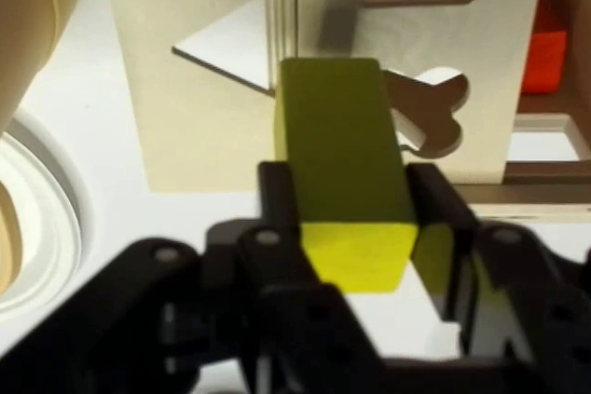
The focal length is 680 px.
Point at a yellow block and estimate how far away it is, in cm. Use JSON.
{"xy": [333, 126], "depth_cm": 16.9}
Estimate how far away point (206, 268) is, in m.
0.125
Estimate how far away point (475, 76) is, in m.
0.222
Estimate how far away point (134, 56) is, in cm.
23.1
